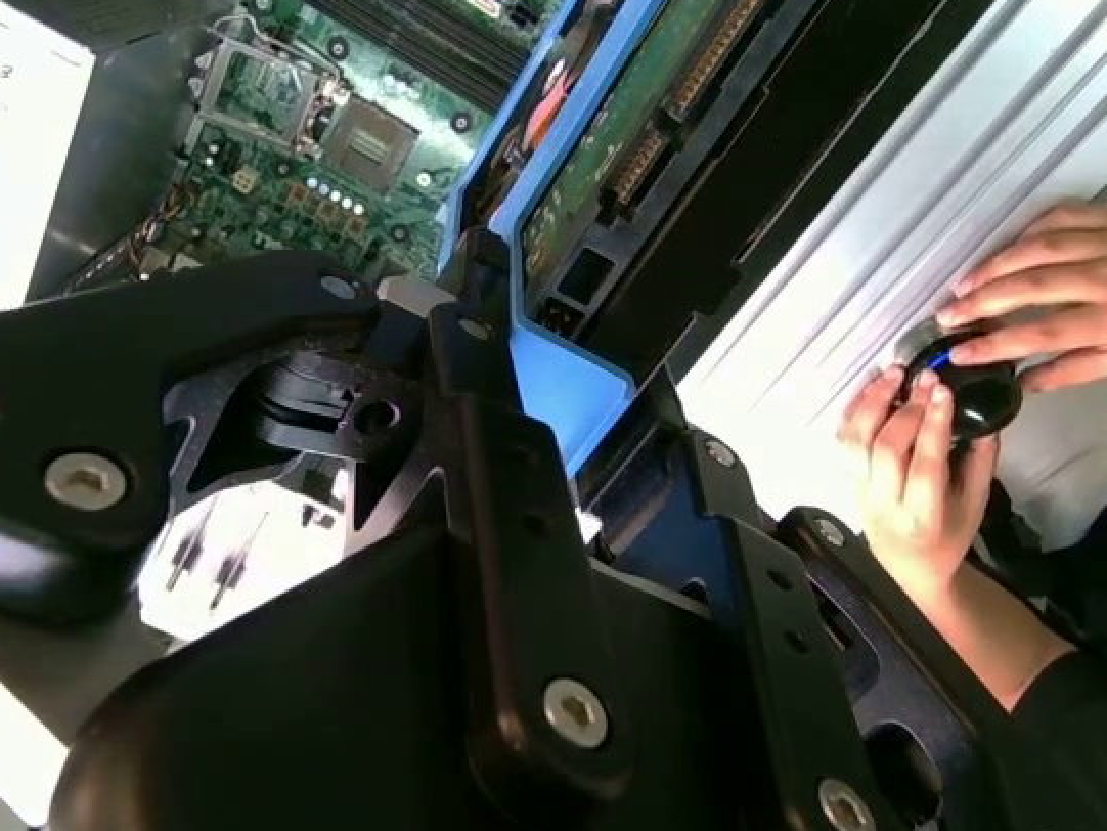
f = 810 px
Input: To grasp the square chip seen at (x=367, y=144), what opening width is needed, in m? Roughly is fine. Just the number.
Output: 0.04
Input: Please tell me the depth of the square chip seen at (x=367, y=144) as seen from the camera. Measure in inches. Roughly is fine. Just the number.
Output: 18
